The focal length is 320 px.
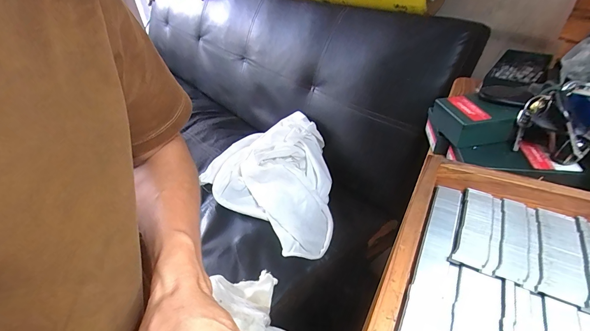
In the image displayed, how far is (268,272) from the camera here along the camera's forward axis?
64.8 cm

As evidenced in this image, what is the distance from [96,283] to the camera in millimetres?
249

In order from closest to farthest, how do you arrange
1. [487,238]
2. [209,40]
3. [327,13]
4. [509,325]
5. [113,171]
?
1. [509,325]
2. [487,238]
3. [113,171]
4. [327,13]
5. [209,40]

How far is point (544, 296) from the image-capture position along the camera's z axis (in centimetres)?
19.3

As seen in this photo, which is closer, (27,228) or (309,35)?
(27,228)

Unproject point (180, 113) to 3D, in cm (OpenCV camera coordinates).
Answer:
(-12.8, -5.8, 35.4)

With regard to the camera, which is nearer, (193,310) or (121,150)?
(193,310)

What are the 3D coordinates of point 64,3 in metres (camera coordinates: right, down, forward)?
(-0.153, -0.108, 0.210)

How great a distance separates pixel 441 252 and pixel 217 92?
1293 mm

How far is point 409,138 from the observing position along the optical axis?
78.0 centimetres

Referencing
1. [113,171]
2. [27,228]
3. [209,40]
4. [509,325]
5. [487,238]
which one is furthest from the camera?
[209,40]

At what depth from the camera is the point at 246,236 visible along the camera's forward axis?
2.463ft

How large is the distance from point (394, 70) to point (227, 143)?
597mm

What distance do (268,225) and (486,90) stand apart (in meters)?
0.535

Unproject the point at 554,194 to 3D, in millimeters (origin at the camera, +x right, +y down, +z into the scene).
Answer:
(195, 22, 237)

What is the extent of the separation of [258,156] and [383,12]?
0.503 meters

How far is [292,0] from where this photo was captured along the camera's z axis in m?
1.012

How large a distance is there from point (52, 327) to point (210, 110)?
4.107 feet

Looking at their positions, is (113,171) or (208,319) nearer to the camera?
(208,319)

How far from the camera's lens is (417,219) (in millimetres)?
222

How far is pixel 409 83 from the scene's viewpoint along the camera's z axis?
73.0 cm

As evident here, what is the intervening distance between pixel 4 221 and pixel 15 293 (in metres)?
0.051

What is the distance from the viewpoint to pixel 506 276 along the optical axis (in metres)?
0.202
